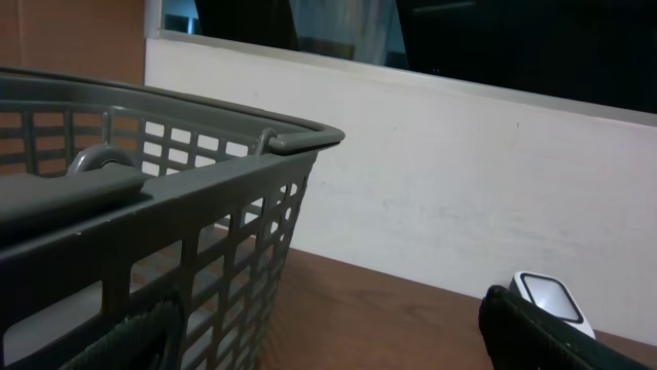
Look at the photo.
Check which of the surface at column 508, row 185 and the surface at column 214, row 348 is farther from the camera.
The surface at column 508, row 185.
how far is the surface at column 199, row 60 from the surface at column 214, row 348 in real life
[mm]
583mm.
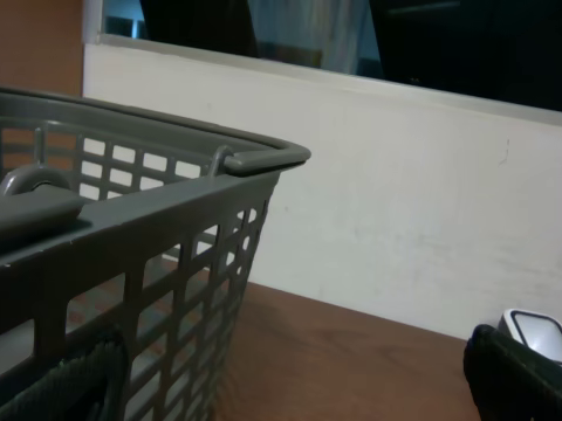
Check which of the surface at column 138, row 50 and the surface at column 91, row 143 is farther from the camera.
The surface at column 138, row 50.
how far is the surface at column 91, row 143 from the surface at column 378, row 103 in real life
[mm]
394mm.
